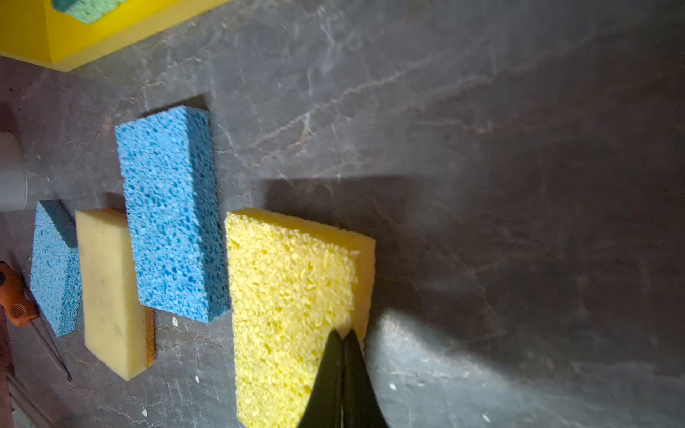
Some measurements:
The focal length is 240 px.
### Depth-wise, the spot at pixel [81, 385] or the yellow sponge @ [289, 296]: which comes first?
When the spot at pixel [81, 385] and the yellow sponge @ [289, 296] are compared by distance to the camera, the closer is the yellow sponge @ [289, 296].

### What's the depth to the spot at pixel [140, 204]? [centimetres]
Looking through the camera, the spot at pixel [140, 204] is about 16.5 centimetres away.

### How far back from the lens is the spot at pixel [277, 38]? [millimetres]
The range from the camera to the spot at pixel [277, 38] is 122 millimetres.

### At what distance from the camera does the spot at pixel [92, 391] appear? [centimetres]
The spot at pixel [92, 391] has a depth from the camera of 27.3 centimetres.

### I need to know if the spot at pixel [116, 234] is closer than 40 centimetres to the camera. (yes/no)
Yes

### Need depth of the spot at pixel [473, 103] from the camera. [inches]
In this image, the depth of the spot at pixel [473, 103] is roughly 3.5 inches.

